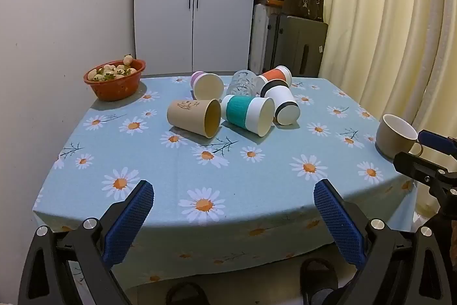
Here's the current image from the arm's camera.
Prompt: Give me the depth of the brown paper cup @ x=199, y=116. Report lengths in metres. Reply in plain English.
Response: Along the camera's viewing axis, the brown paper cup @ x=199, y=116 is 0.333 metres out.

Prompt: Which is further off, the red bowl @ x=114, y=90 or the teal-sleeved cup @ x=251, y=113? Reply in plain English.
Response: Measured from the camera, the farther of the red bowl @ x=114, y=90 and the teal-sleeved cup @ x=251, y=113 is the red bowl.

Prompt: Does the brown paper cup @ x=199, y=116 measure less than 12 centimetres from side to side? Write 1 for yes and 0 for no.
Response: 1

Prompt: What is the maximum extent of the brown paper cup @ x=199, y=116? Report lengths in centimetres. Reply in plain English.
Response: The estimate for the length of the brown paper cup @ x=199, y=116 is 10.2 centimetres.

